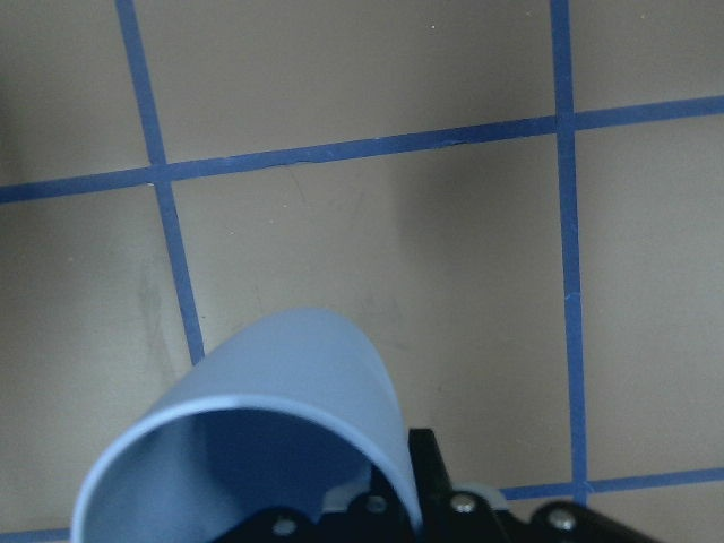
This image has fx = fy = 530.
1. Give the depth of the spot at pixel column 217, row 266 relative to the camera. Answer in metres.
Around 0.322 metres.
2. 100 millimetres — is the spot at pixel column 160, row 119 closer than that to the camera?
No.
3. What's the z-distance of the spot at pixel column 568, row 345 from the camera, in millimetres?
Around 329 millimetres.
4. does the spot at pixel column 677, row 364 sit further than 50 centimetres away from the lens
No.
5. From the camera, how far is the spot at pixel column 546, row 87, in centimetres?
Around 29.3 centimetres.
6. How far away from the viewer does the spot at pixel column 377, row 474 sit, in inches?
Around 5.1 inches.
